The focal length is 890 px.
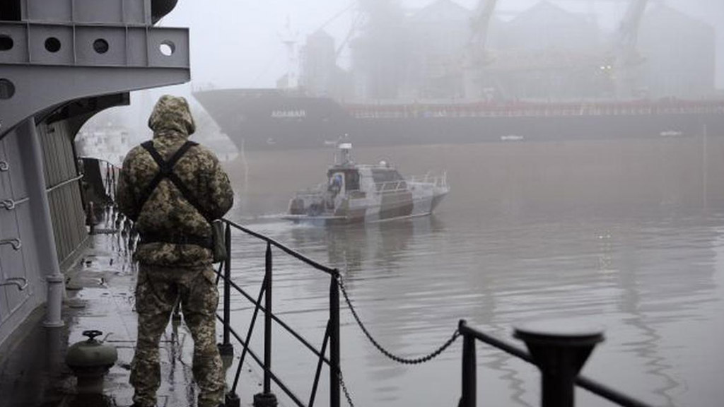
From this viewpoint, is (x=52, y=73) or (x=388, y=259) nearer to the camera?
(x=52, y=73)

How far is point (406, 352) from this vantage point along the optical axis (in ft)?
45.5

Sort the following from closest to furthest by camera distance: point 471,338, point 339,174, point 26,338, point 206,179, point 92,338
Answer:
1. point 471,338
2. point 206,179
3. point 92,338
4. point 26,338
5. point 339,174

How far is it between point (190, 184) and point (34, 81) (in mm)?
2631

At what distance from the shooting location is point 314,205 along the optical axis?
142 feet

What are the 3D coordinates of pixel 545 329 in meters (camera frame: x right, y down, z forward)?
(0.37, 0.26, 1.81)

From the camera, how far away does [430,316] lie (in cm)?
1736

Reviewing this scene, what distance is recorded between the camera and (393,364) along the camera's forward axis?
12461 millimetres

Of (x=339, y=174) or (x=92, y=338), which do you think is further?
(x=339, y=174)

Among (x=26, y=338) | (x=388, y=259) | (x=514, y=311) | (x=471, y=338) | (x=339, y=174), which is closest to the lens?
(x=471, y=338)

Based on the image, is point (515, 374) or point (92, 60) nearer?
point (92, 60)

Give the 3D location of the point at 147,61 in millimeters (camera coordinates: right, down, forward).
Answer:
(-1565, -1034, 6488)

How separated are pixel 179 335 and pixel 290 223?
121 feet

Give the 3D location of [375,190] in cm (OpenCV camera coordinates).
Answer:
(70, -66, 4491)

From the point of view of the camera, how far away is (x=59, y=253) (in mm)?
11250

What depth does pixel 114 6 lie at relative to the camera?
6.68m

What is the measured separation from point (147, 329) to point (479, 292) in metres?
17.3

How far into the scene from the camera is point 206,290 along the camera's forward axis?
430 centimetres

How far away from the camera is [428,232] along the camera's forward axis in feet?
129

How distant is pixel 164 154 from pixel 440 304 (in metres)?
15.7

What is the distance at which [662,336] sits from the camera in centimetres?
1532

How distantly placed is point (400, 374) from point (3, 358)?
6.41 meters

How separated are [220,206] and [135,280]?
6.90 metres
